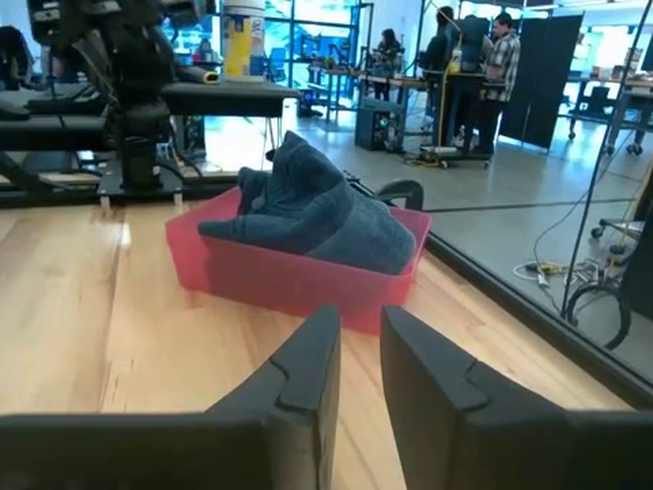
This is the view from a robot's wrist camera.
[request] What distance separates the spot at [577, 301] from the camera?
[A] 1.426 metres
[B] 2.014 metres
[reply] B
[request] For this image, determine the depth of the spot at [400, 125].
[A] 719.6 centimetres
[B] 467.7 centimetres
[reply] B
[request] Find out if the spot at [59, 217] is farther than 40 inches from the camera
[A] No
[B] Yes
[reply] A
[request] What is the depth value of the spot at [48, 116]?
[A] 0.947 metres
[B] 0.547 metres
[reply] A
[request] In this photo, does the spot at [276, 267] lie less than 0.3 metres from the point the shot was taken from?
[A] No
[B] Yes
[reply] A
